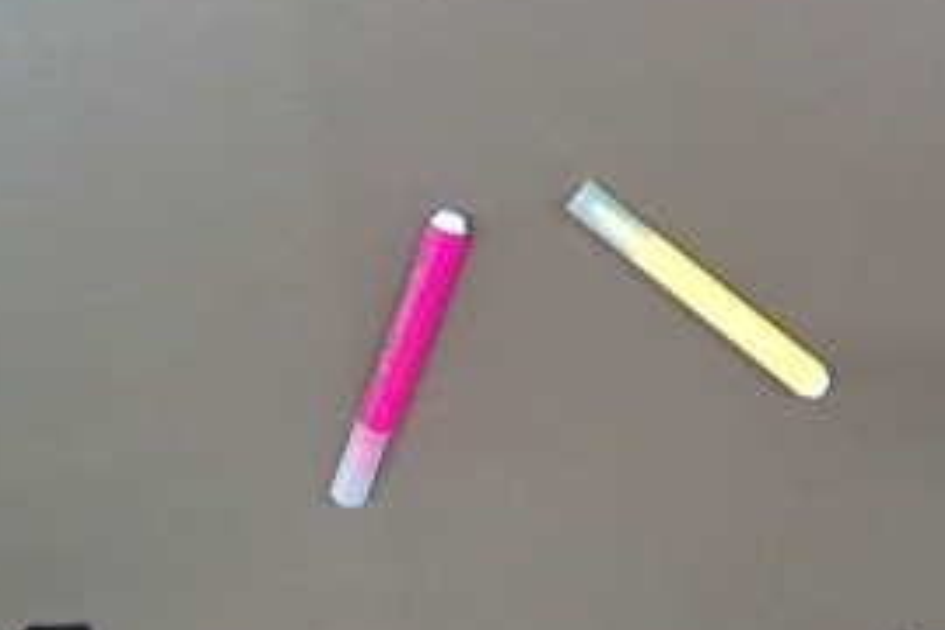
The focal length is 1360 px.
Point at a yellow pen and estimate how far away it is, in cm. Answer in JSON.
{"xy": [624, 232], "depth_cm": 56.1}
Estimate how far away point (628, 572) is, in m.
0.59
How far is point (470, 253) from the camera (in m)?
0.57
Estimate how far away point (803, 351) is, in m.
0.57
